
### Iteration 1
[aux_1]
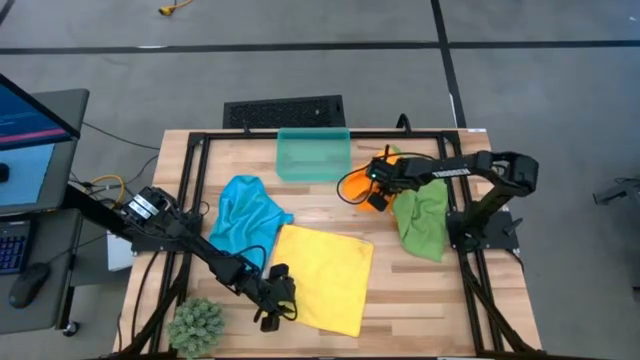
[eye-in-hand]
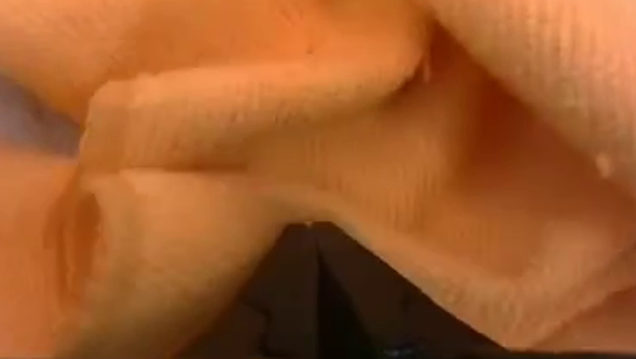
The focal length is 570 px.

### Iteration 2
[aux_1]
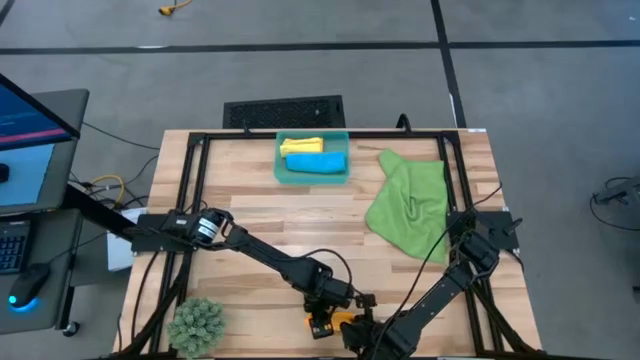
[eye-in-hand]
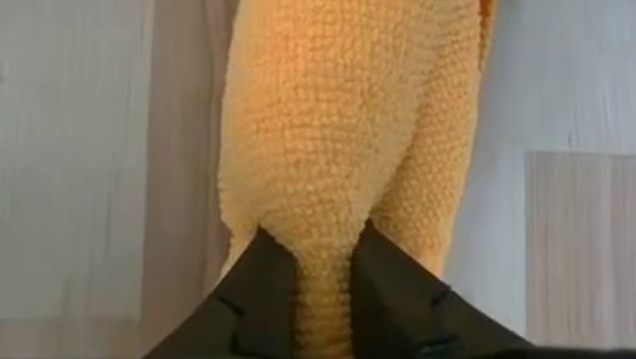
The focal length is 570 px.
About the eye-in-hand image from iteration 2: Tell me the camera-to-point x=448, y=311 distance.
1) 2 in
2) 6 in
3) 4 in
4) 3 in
4)
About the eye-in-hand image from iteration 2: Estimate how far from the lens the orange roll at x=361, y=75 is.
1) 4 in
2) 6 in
1)
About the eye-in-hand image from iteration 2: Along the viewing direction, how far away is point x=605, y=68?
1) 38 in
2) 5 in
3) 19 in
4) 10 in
2)
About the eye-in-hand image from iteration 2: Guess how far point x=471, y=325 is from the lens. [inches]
3 in.
